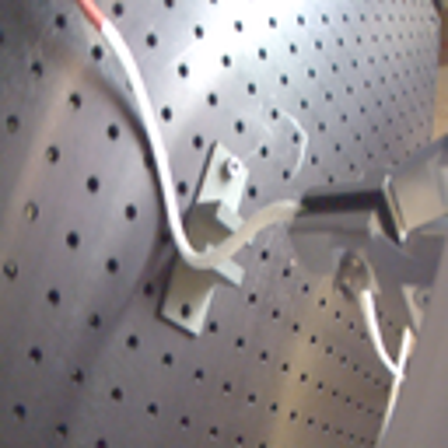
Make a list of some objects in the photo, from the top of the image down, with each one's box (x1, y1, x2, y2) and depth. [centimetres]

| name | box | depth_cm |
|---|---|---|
| white cable | [102, 21, 301, 270] | 19.5 |
| metal mounting bracket | [161, 144, 248, 336] | 19.9 |
| silver screw | [224, 154, 242, 178] | 23.0 |

